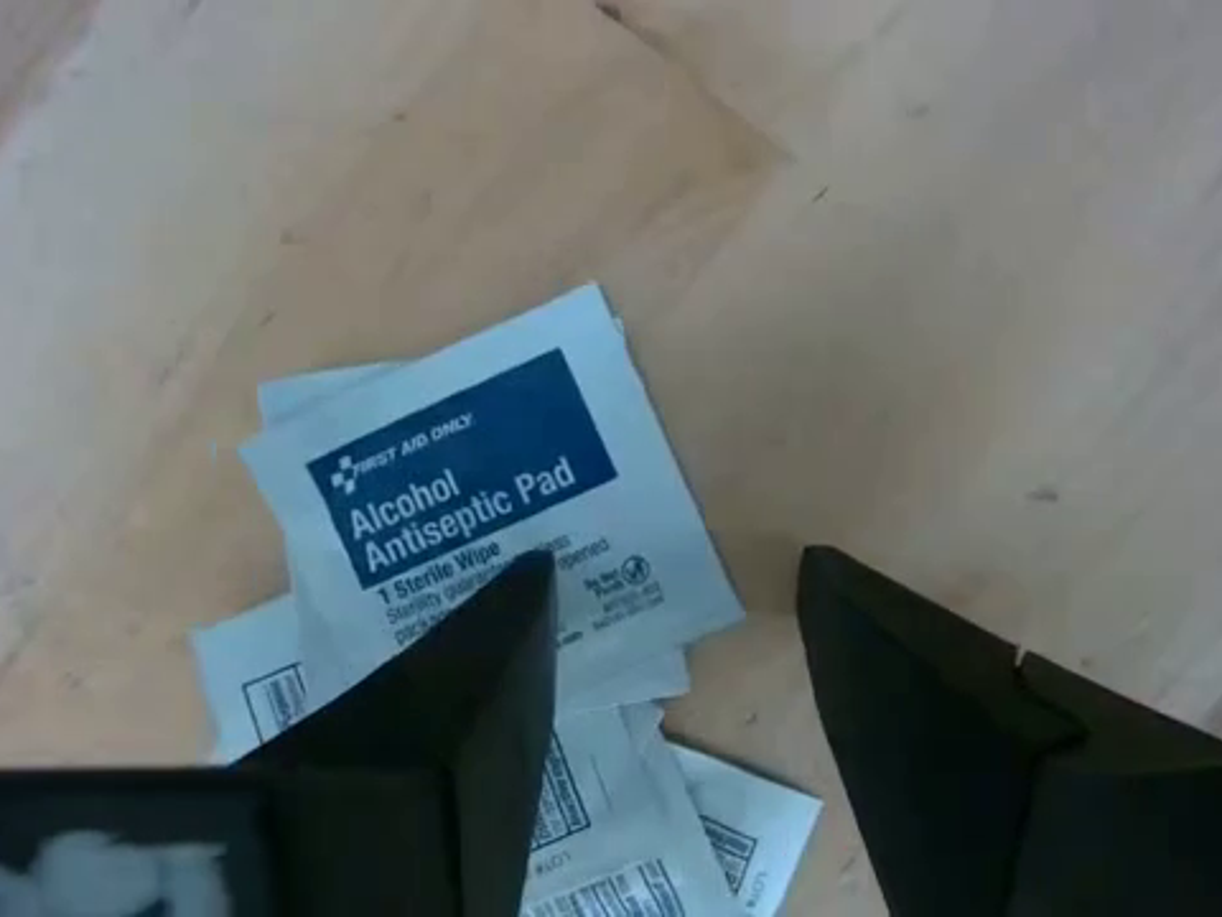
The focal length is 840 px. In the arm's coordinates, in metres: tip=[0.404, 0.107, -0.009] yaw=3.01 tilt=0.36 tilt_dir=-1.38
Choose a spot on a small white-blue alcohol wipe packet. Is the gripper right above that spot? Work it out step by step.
Small white-blue alcohol wipe packet: pixel (484, 457)
Going straight down, the gripper lands at: (698, 598)
Error right in the image ≈ -0.027 m
Error up in the image ≈ 0.019 m
Image right, in the arm's axes = (cos(yaw), sin(yaw)) = (cos(3.01), sin(3.01)) = (-0.991, 0.131)
Image up, in the arm's axes = (-sin(yaw), cos(yaw)) = (-0.131, -0.991)
Move = error right * image right + error up * image up = -0.027 * (-0.991, 0.131) + 0.019 * (-0.131, -0.991) = (0.024, -0.022) m
Goal = tip + move = (0.404, 0.107) + (0.024, -0.022) = (0.428, 0.085) m
Length of the move = sqrt(0.024^2 + (-0.022)^2) = 0.033 m
Lined up (within 0.02 m)? 0.033 >= 0.02, so no
